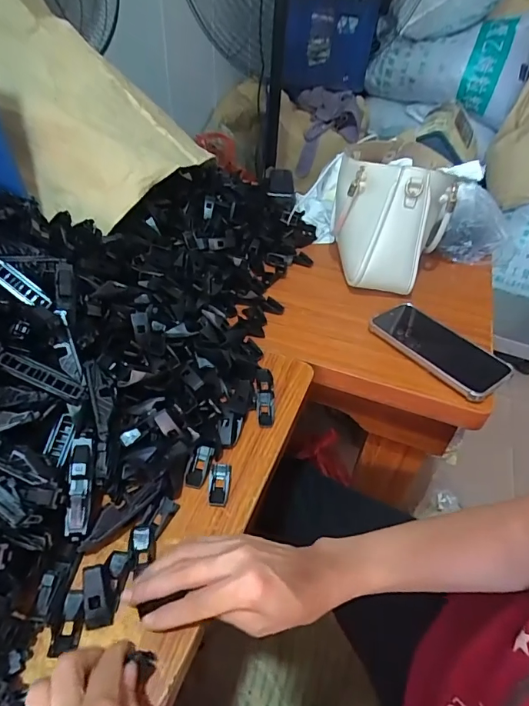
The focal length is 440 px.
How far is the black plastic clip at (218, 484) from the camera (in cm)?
40.0
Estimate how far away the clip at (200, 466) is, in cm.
41.6
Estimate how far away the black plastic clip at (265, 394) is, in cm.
48.1
